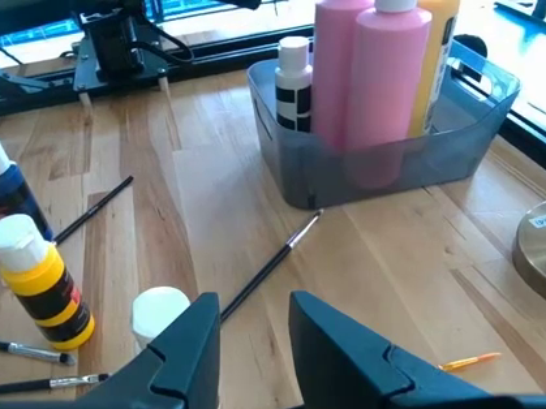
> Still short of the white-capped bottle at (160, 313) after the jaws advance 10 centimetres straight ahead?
No.
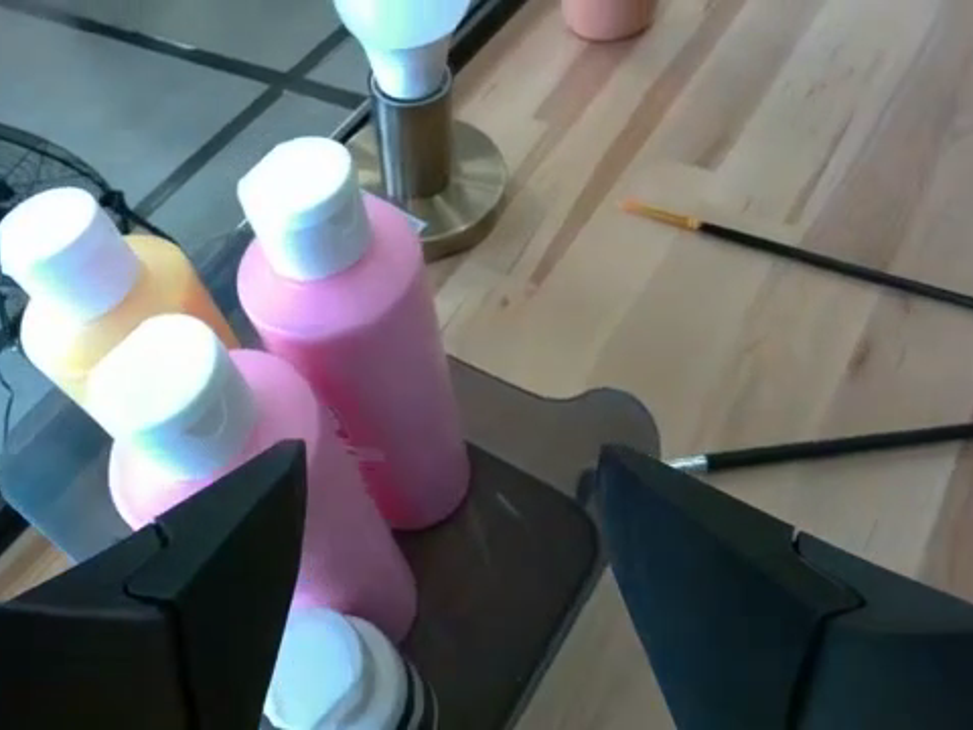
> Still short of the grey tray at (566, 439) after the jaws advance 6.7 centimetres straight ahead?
Yes.
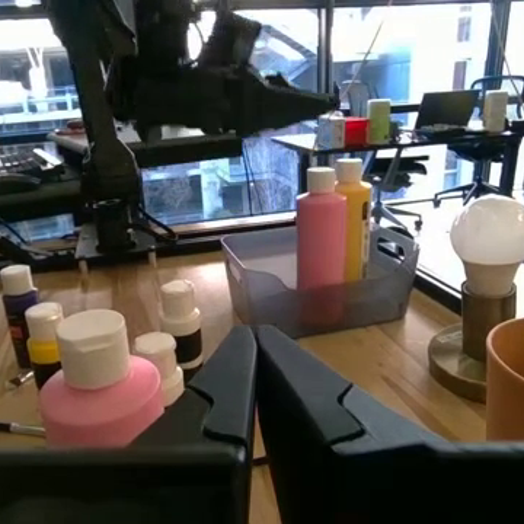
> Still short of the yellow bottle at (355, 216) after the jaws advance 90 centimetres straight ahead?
No.
